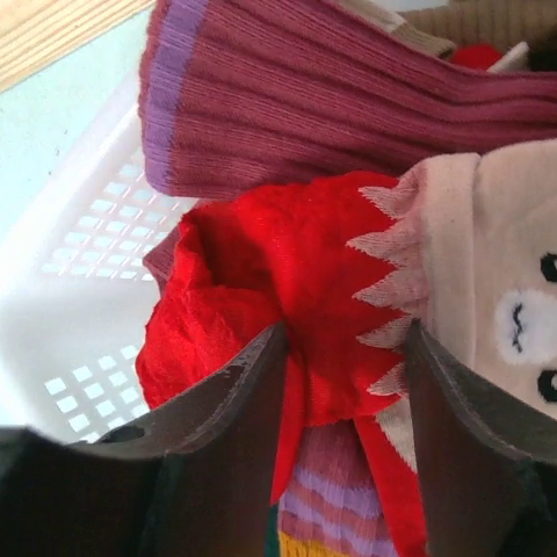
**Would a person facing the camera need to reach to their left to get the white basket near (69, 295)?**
no

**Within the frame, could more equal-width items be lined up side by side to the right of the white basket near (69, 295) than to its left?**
yes

